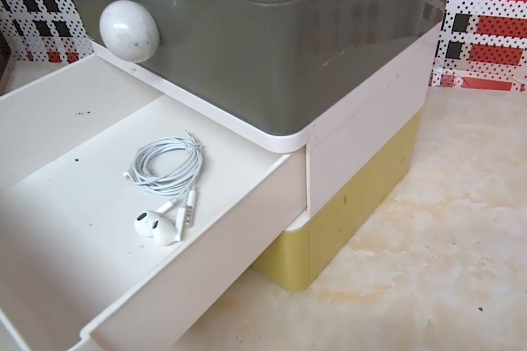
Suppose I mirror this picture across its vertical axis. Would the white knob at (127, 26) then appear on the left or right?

right

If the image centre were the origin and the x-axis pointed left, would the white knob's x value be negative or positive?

positive

